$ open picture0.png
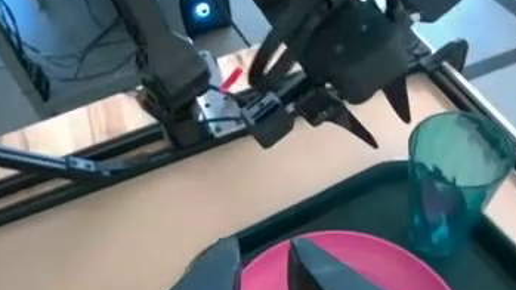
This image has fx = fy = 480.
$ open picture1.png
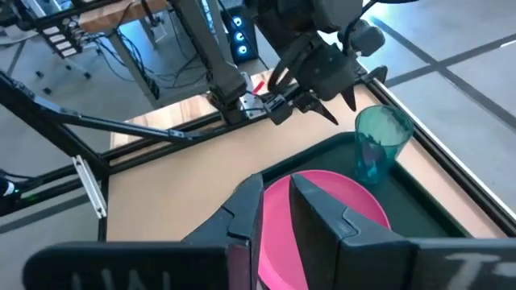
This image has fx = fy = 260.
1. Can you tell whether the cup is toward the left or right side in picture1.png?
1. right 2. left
1. right
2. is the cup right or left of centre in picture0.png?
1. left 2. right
2. right
